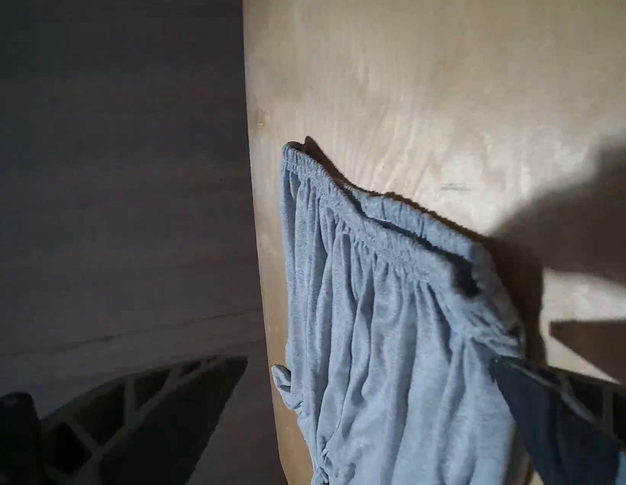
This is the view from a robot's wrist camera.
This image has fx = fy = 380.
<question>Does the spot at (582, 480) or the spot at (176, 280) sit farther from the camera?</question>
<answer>spot at (176, 280)</answer>
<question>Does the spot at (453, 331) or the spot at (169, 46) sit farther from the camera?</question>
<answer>spot at (169, 46)</answer>
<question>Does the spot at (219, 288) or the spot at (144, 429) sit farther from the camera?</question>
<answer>spot at (219, 288)</answer>
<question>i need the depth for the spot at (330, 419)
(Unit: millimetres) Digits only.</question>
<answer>360</answer>
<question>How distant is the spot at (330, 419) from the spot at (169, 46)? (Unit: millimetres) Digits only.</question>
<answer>952</answer>
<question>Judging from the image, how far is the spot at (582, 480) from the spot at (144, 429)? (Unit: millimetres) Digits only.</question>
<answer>84</answer>
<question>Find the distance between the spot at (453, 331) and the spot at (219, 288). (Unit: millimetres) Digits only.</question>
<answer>1192</answer>
